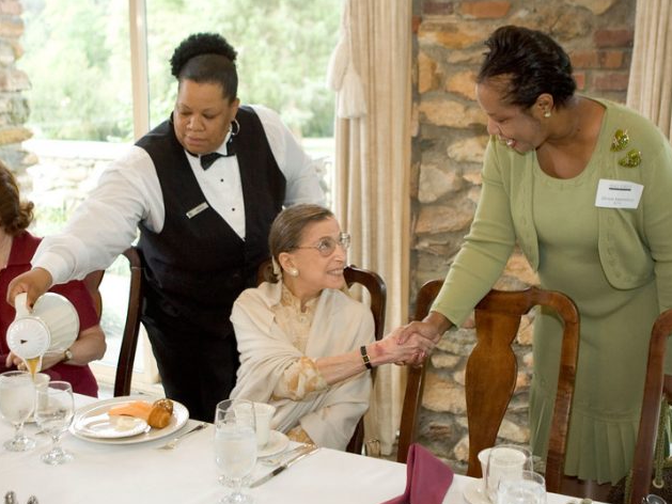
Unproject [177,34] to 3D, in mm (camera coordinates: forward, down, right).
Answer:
(4064, -989, -720)

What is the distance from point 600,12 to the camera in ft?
9.69

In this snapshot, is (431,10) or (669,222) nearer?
(669,222)

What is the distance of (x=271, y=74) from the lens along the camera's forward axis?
389 cm

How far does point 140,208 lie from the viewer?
2.40 meters

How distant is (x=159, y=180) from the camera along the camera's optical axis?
7.92 ft

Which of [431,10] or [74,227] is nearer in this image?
[74,227]

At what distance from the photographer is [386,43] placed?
3207mm

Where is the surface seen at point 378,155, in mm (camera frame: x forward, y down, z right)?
(3288, -354, 156)

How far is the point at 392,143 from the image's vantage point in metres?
3.27

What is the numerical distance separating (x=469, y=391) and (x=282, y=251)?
585 millimetres

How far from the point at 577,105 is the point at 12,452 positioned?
55.9 inches

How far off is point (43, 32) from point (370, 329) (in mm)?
3052

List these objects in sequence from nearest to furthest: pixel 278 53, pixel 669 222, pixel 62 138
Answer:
pixel 669 222 < pixel 278 53 < pixel 62 138

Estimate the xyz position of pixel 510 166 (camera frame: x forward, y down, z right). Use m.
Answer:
(2.16, -0.21, 0.42)

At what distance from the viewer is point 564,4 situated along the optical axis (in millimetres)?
2992

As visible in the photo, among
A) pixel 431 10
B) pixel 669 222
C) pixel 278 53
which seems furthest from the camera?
pixel 278 53

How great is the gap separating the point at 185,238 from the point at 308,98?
1502 millimetres

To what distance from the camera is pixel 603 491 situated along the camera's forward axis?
7.32 feet

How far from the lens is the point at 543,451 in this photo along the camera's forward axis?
2.29m

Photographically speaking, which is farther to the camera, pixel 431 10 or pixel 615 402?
pixel 431 10

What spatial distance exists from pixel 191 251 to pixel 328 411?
608 mm

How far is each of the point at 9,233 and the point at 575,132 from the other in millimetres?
1609
